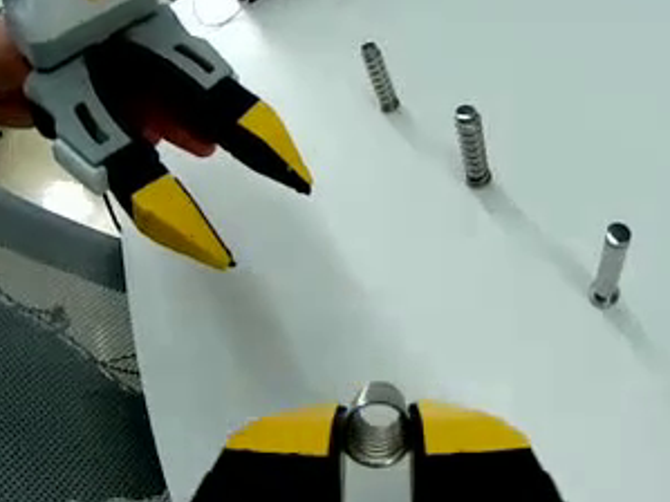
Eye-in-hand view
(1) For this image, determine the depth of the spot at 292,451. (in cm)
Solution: 8.6
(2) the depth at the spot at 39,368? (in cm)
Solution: 27.9
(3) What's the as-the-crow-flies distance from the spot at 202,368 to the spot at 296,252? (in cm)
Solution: 9.7
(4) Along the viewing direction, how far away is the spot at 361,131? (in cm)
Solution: 35.0
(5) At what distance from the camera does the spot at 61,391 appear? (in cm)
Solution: 28.3
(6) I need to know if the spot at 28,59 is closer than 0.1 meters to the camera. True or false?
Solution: false
